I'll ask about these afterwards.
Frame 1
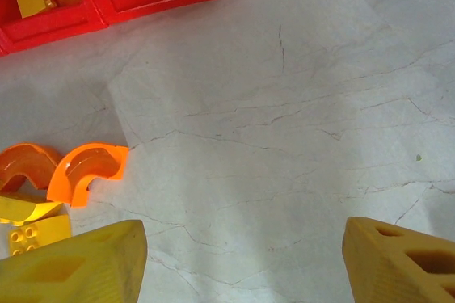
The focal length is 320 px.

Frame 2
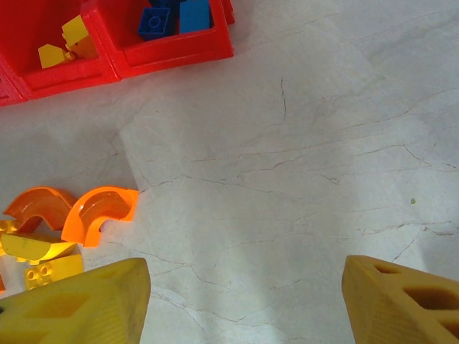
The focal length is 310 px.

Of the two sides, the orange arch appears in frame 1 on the left.
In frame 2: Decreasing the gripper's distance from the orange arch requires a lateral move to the left.
